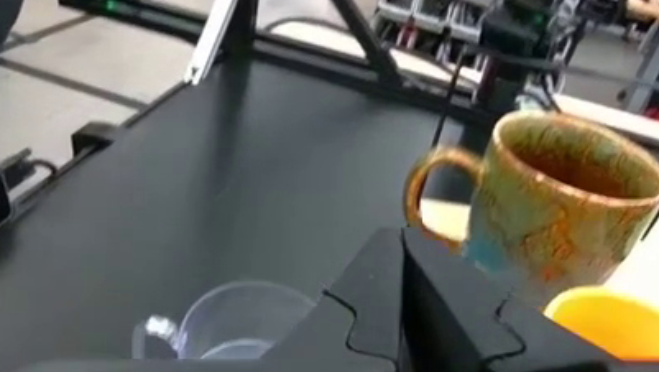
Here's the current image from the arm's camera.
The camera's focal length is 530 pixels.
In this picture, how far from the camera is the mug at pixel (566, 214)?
Roughly 27.8 centimeters from the viewpoint.
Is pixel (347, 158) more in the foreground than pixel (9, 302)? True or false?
false
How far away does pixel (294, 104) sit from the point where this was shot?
Close to 64.3 centimeters.
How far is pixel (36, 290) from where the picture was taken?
Somewhere near 36.4 centimeters.
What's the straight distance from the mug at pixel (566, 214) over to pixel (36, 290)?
The distance is about 33.8 centimeters.
